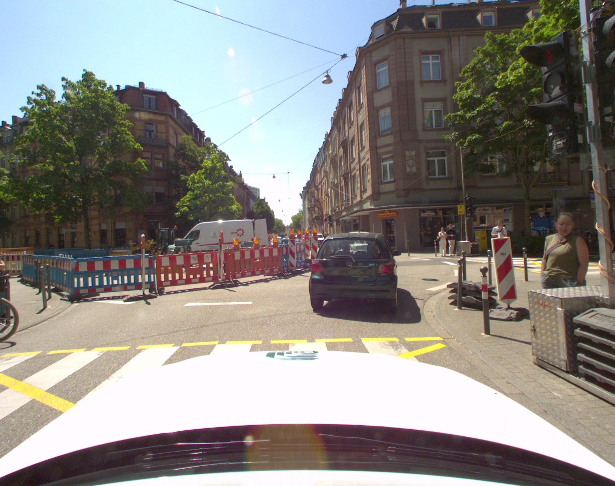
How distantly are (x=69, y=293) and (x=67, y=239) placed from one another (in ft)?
121

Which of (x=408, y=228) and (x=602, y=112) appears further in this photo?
(x=408, y=228)

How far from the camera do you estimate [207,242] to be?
20.6 m

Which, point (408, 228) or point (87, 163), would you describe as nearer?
point (408, 228)

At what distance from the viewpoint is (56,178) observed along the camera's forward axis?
24324mm

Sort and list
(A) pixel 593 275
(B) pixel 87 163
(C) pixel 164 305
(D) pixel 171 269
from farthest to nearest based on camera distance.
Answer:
(B) pixel 87 163 → (D) pixel 171 269 → (C) pixel 164 305 → (A) pixel 593 275

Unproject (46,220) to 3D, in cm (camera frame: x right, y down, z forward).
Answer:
(-3373, -288, 3937)

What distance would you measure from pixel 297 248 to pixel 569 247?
973 centimetres

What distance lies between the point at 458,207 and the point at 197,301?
18361 millimetres

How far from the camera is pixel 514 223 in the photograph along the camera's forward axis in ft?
77.8

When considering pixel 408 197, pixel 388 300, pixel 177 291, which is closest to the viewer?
pixel 388 300

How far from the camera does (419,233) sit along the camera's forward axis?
86.5 ft

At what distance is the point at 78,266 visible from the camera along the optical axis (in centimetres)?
858

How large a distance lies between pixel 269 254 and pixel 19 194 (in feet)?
91.0

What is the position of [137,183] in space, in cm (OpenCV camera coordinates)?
(-1852, -644, 3359)

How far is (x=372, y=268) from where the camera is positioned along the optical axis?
5.67 meters

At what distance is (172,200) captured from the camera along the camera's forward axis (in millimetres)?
32781

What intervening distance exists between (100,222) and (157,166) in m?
9.71

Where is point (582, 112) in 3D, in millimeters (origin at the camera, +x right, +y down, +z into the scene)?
(2530, -1193, 3084)

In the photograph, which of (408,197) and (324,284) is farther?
(408,197)

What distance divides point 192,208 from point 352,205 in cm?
1637

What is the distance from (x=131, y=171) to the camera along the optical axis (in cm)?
3038

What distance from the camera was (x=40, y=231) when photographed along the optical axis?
3992 centimetres
